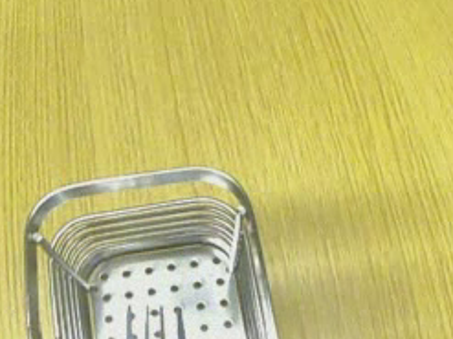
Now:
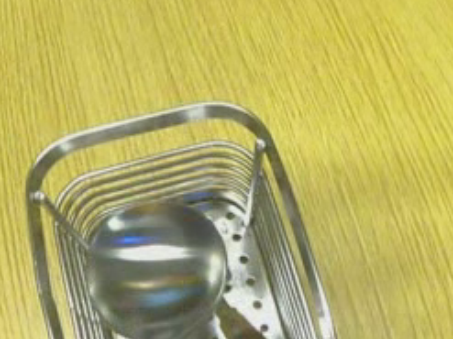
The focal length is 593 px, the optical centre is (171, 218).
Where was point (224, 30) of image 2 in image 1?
[236, 76]
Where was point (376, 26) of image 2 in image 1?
[383, 84]
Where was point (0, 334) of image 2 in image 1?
out of view
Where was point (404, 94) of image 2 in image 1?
[399, 154]
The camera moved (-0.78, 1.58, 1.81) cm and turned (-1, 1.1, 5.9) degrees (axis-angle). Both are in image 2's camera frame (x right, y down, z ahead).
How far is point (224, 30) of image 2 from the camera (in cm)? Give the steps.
In image 1: (236, 76)
Lens distortion: too large to triangulate
Depth by eye ≈ 29.4 cm
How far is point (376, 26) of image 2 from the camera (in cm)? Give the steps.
In image 1: (383, 84)
Lens distortion: too large to triangulate
Depth by eye ≈ 28.2 cm
